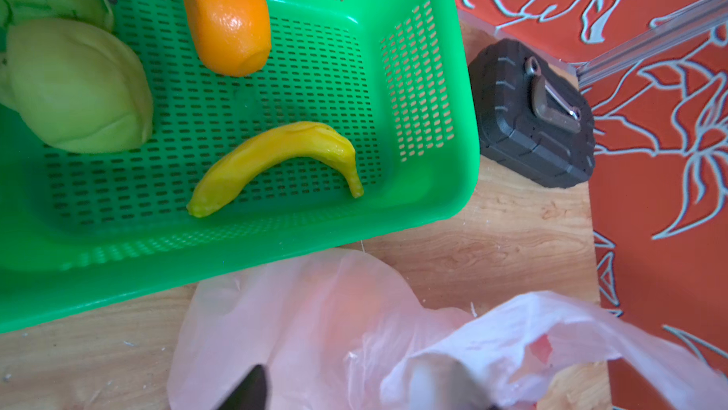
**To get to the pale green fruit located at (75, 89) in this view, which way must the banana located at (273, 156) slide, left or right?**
Left

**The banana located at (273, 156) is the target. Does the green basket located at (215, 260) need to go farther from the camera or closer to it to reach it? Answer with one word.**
Farther

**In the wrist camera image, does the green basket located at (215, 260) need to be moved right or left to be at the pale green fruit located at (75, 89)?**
Left

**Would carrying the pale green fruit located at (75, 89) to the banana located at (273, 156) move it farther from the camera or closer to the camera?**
Farther

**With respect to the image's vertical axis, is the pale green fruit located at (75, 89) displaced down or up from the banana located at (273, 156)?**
Up

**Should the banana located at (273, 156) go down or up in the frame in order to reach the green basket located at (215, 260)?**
Down

